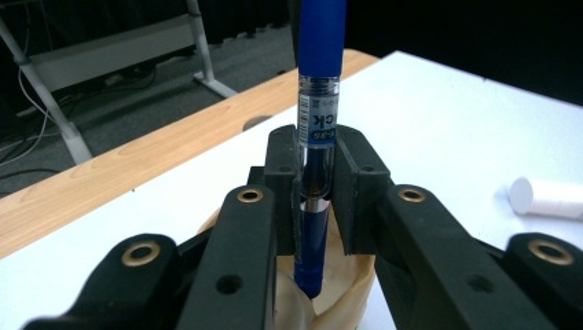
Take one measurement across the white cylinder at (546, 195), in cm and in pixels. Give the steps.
True size ≈ 2.4 cm
Opposite edges: (545, 214), (548, 180)
Size in the image = √((548 − 545)² + (214 − 180)²) = 34 px
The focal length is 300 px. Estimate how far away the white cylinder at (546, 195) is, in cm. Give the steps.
Distance from the camera = focal length × true size ÷ size in the image = 300 × 2.4 ÷ 34 = 21.2 cm
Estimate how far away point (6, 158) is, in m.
1.342
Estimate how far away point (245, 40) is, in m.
2.289
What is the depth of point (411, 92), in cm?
35.6
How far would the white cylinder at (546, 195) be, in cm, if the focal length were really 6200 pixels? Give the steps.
Distance from the camera = focal length × true size ÷ size in the image = 6200 × 2.4 ÷ 34 = 437.6 cm
